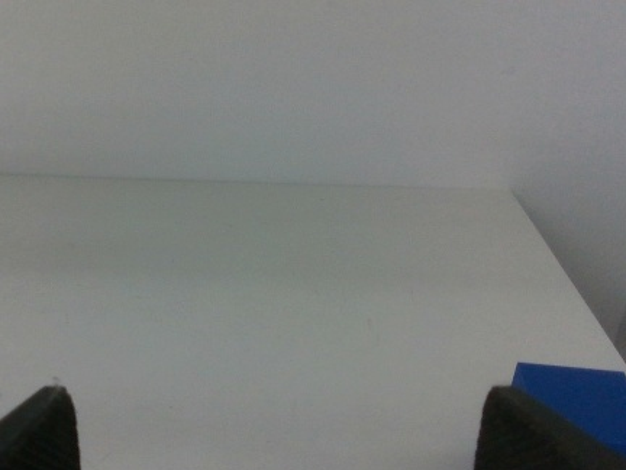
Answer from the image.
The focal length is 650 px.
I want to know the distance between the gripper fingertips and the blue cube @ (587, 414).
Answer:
About 21.6 cm straight-line.
